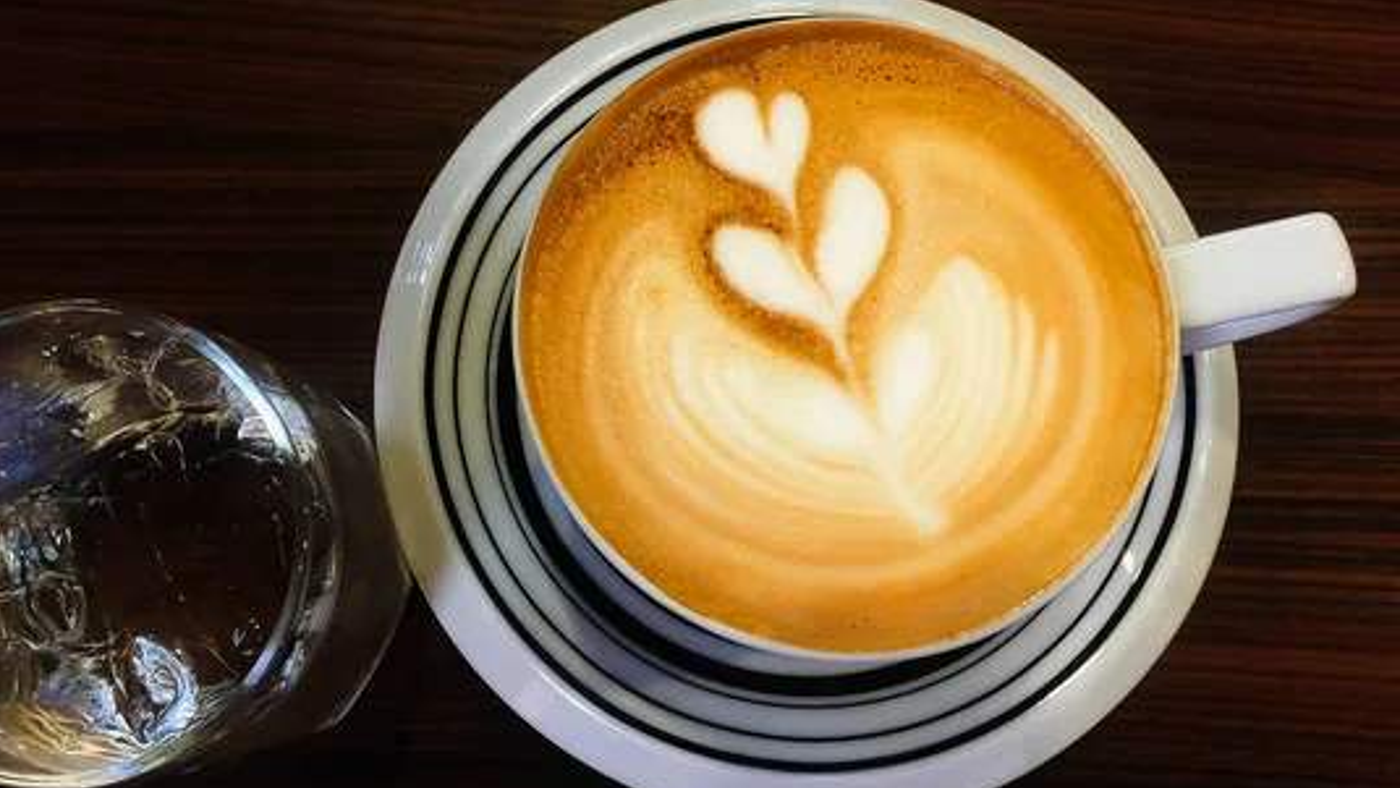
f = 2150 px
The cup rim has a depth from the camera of 37.9 cm.
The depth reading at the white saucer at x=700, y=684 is 35.6 cm.
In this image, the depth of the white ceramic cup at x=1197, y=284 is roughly 33.6 cm.
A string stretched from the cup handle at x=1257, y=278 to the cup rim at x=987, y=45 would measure 7.3 cm.
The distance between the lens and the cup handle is 33.1 cm.
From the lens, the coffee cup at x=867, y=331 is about 34.2 cm away.
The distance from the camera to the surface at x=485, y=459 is 36.2 cm.
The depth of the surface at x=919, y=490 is 33.6 cm.
